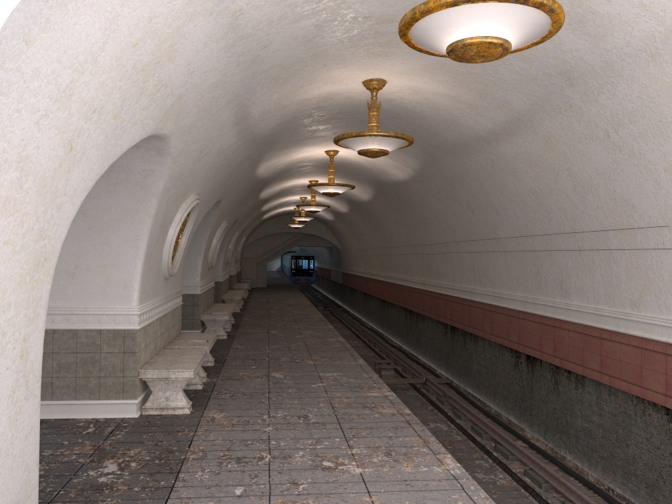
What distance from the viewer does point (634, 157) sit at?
581cm

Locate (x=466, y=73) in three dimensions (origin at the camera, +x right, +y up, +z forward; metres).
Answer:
(1.46, 2.00, 6.51)

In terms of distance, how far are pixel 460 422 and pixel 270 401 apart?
4258 millimetres

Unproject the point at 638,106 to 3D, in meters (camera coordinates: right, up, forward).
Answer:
(2.74, 1.32, 5.27)

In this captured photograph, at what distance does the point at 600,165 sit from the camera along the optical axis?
640 cm

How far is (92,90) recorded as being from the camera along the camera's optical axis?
128 inches

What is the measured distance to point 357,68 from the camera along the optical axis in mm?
6713

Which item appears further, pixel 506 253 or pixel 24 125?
pixel 506 253

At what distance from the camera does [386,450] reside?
215 inches

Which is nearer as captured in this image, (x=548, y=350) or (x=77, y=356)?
(x=77, y=356)

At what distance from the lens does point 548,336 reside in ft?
28.4

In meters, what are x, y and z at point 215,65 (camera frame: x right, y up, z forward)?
(-0.97, 1.51, 4.71)

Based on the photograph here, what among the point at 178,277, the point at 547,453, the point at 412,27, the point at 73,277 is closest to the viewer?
the point at 412,27

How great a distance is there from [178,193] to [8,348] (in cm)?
403

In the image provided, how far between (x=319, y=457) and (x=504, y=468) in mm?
4097

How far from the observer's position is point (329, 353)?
1090 cm

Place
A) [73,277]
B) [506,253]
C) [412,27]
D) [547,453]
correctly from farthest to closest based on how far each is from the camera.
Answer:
[506,253], [547,453], [73,277], [412,27]

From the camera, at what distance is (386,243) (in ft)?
63.8

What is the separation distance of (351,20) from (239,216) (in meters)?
12.3

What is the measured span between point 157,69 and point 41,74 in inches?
50.7

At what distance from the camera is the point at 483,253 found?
1100cm

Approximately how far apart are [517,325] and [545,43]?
554cm
